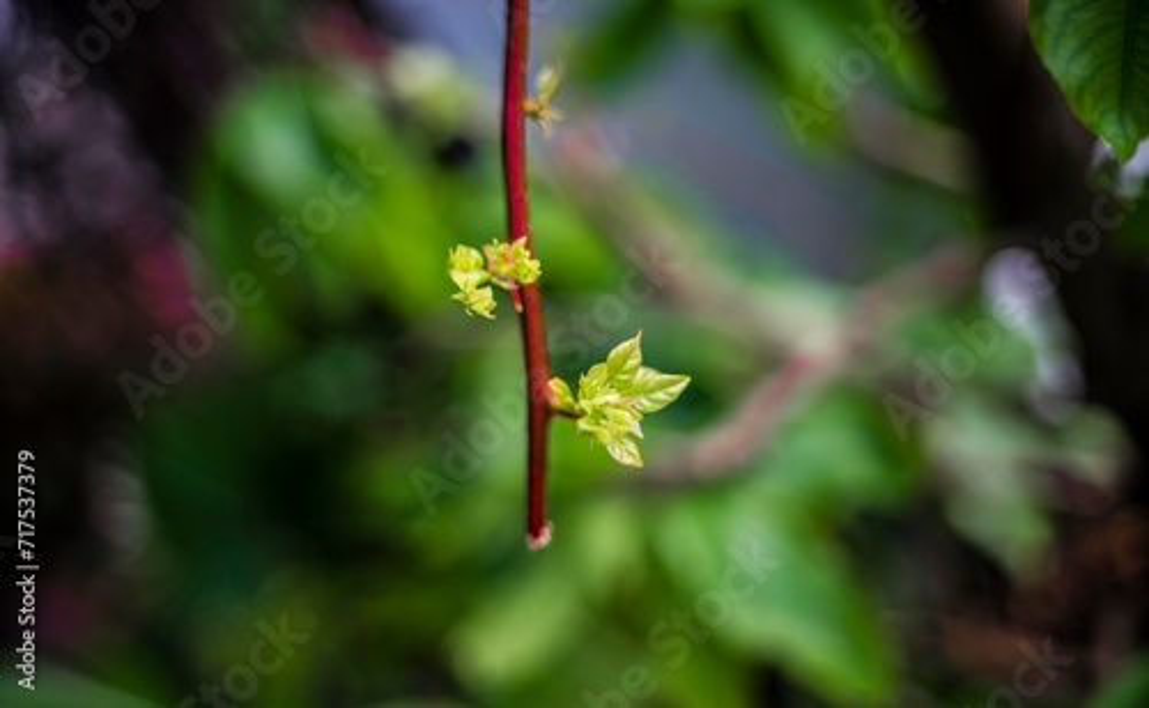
In this image, is the tiny green sprout at (619, 398) narrower than 0.04 meters?
yes
Distance of the tiny green sprout at (619, 398) from the lens (meters)? No need to be exact. Just the number.
0.36
